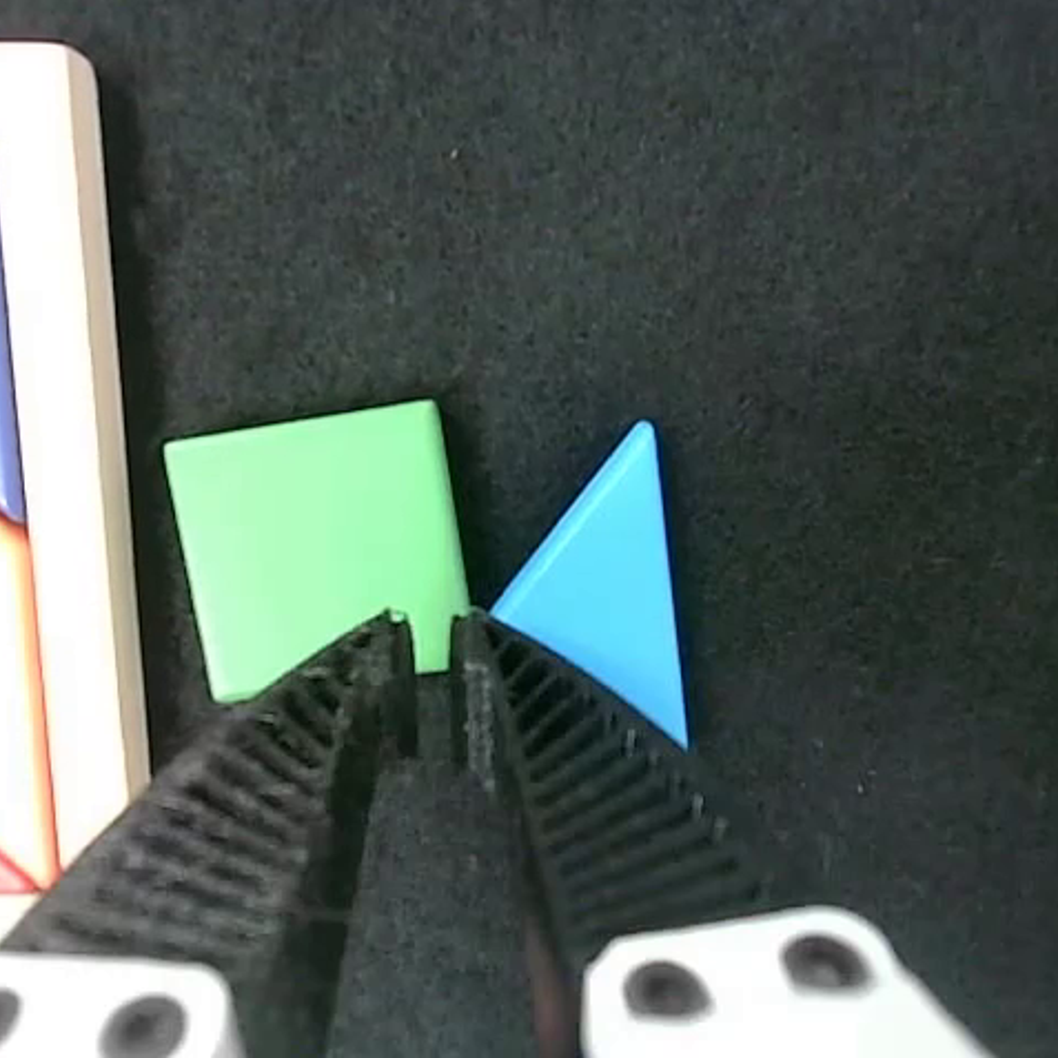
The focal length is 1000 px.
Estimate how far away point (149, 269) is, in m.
0.140
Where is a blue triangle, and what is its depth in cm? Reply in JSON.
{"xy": [588, 597], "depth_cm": 13.5}
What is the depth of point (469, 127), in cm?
13.6
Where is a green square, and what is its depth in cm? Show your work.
Position in the image: (318, 526)
Edge pixels: (190, 574), (455, 531)
Span in pixels = sqrt((455 - 190)^2 + (574 - 531)^2) = 268 px
Physical span: about 3.6 cm
Depth = focal length * physical span / span in pixels = 1000 * 3.6 / 268 = 13.4 cm
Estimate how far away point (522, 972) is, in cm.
15.3
